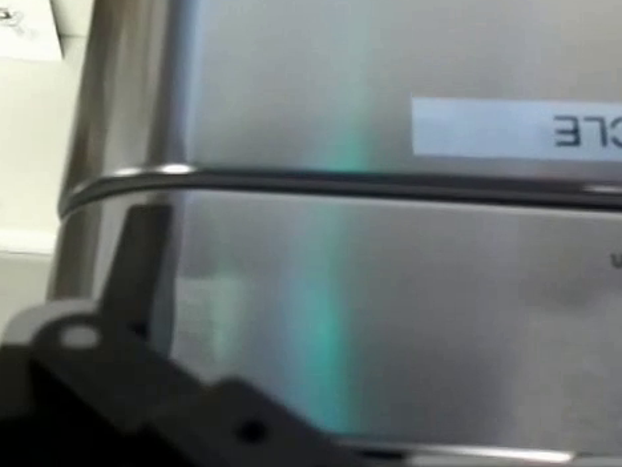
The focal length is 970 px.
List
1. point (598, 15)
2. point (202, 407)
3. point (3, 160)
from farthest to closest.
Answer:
1. point (3, 160)
2. point (598, 15)
3. point (202, 407)

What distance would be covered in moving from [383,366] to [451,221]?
0.094 feet

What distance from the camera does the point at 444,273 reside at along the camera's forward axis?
173mm

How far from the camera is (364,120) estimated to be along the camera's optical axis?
0.601 feet

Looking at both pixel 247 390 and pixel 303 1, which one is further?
pixel 303 1

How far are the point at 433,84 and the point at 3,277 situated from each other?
290 mm

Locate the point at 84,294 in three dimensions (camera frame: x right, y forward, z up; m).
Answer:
(-0.042, 0.181, -0.011)

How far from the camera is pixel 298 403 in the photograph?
16.6 cm

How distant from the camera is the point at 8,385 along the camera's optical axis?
0.114 m

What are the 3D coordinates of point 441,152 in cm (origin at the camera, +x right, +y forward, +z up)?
(2.4, 18.1, 1.5)

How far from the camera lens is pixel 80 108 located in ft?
0.670

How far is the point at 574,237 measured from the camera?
0.175 m

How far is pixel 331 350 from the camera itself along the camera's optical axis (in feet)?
0.555

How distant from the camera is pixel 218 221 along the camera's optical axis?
17.8 centimetres

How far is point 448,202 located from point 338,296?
0.026 meters

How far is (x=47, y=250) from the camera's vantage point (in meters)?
0.428

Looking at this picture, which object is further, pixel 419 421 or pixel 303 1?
pixel 303 1

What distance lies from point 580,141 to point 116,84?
0.091 meters

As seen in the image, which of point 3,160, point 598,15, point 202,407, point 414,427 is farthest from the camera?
point 3,160

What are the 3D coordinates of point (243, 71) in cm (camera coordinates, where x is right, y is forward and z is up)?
(-1.3, 18.8, 3.2)

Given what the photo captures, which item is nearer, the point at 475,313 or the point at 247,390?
the point at 247,390

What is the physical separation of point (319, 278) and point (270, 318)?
0.44 inches

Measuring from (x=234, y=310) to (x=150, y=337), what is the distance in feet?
0.148
